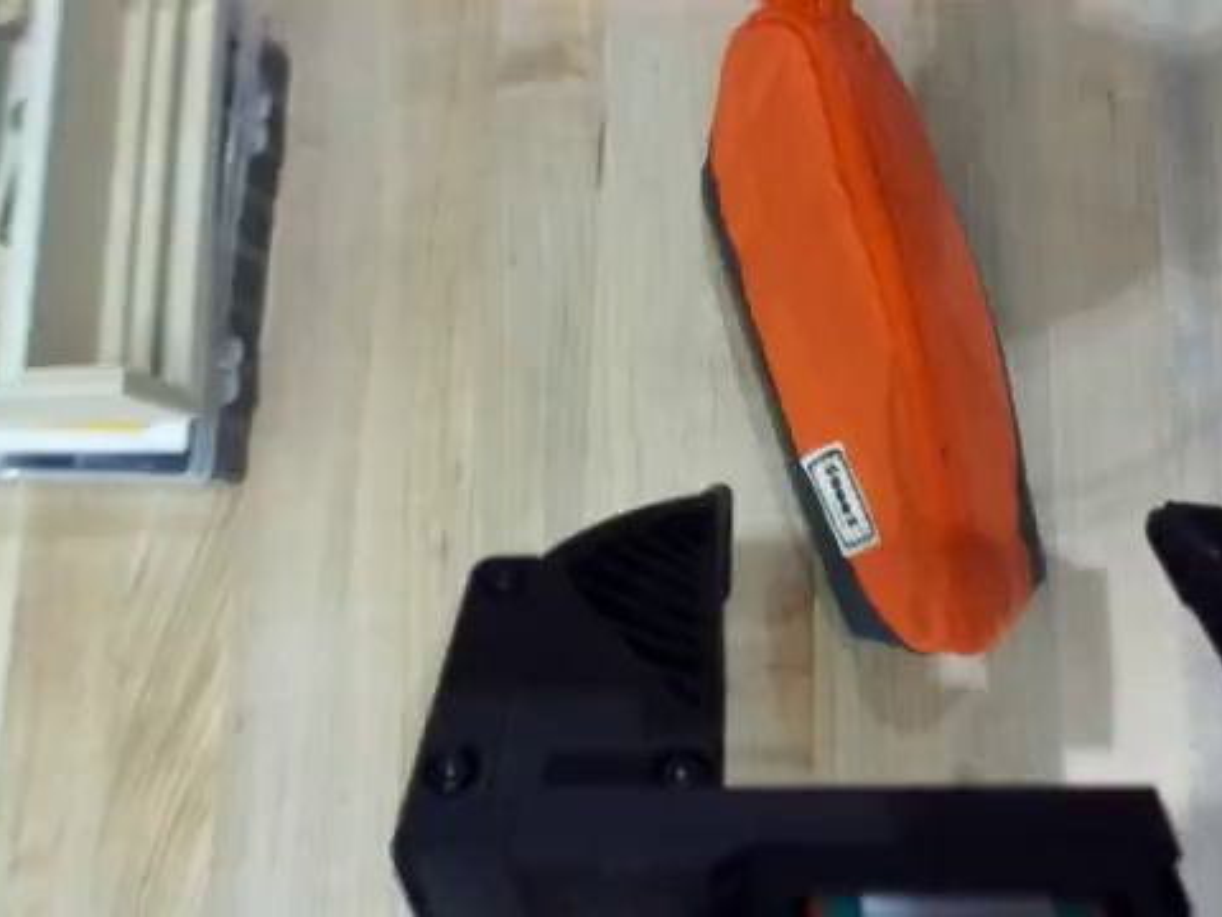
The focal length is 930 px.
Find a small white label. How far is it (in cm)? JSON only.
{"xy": [828, 469], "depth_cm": 28.4}
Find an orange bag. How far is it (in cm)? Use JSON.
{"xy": [828, 199], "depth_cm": 27.3}
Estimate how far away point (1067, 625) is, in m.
0.353
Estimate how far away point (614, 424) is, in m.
0.373
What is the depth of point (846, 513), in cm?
28.2
